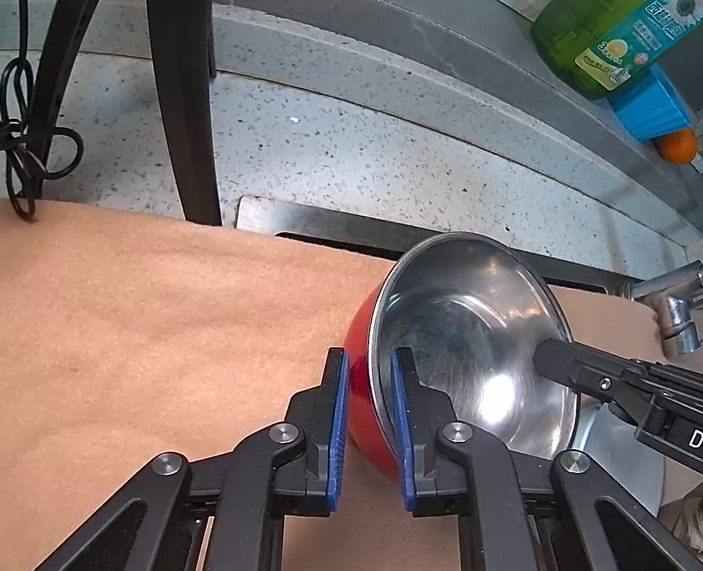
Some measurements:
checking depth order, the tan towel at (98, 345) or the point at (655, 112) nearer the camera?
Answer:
tan towel at (98, 345)
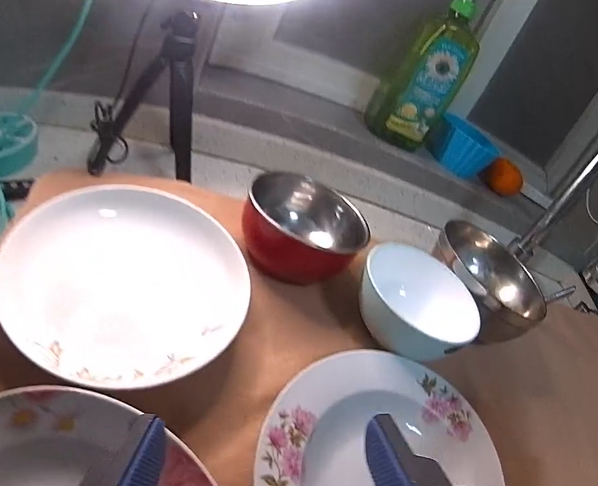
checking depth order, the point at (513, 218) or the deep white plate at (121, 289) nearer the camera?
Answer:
deep white plate at (121, 289)
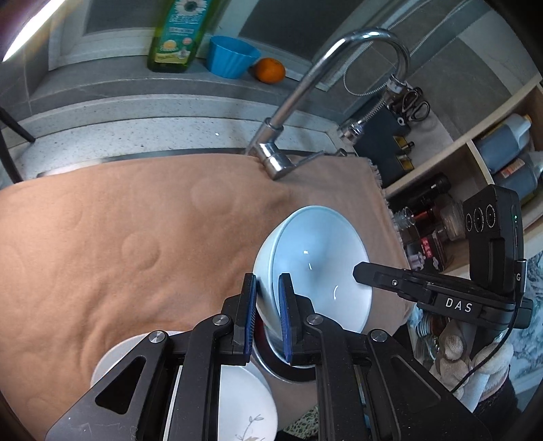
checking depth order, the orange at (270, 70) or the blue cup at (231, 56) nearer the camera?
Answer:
blue cup
